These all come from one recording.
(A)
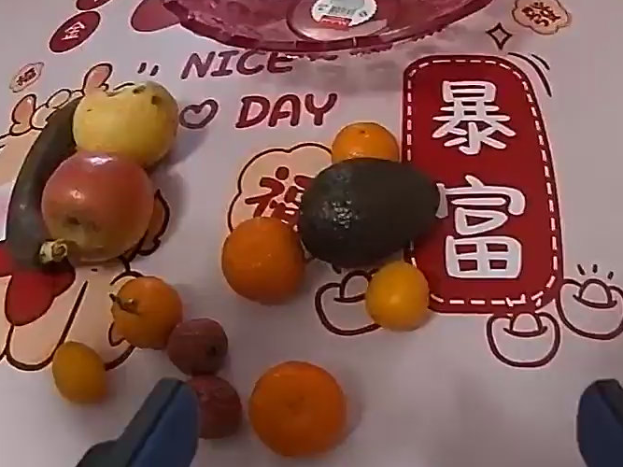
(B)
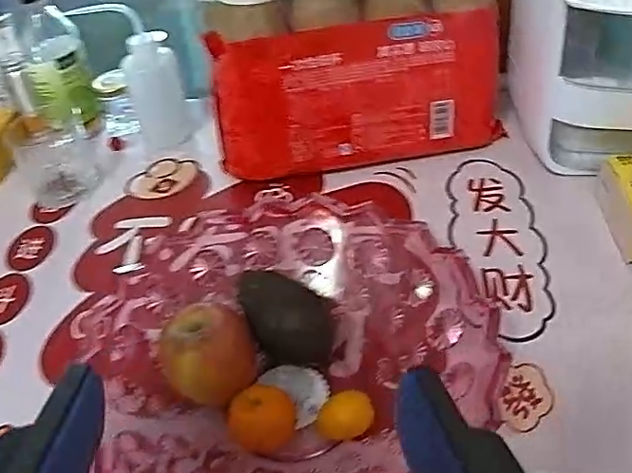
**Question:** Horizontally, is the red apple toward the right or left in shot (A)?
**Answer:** Left

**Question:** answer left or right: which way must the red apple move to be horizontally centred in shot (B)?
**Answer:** Right

